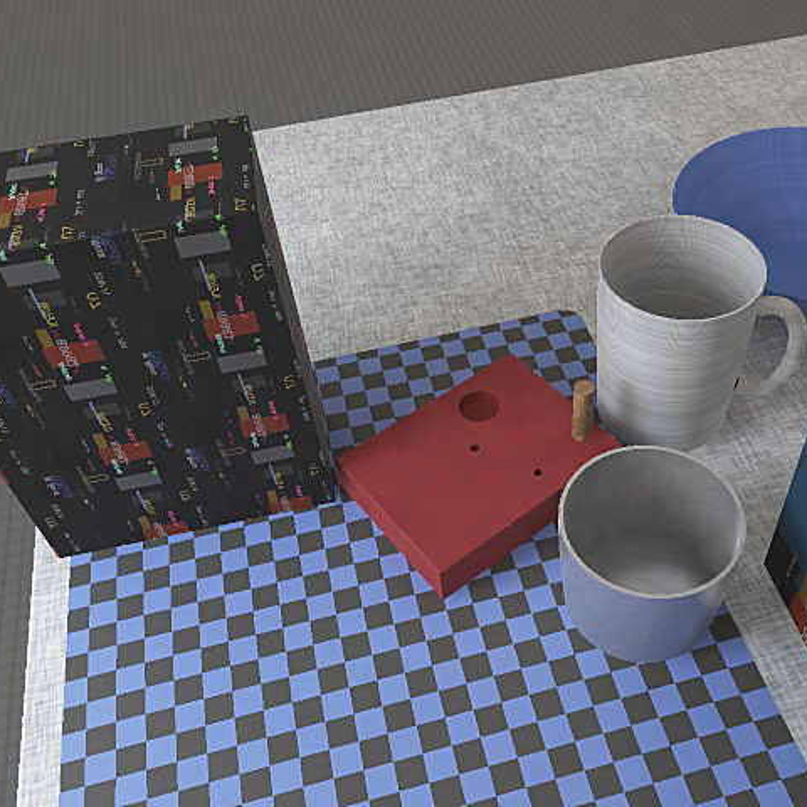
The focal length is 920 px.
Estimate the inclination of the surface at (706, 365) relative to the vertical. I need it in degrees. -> 3°
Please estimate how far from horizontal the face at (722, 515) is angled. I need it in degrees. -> 87°
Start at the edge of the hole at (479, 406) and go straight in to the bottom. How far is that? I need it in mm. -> 9 millimetres
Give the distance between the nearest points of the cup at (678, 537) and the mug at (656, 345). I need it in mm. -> 50 millimetres
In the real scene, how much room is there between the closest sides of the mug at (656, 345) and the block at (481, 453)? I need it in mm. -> 16 millimetres
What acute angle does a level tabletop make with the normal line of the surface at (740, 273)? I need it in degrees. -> 2°
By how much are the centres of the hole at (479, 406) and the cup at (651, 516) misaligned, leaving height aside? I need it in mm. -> 141 millimetres
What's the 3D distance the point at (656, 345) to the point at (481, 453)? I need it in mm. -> 116 millimetres
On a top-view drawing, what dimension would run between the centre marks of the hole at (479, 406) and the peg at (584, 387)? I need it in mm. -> 64 millimetres
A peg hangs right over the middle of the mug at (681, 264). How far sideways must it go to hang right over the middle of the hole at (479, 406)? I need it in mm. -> 115 millimetres
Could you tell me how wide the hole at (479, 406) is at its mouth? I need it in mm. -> 25 millimetres
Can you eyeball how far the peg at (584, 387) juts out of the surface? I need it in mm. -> 39 millimetres
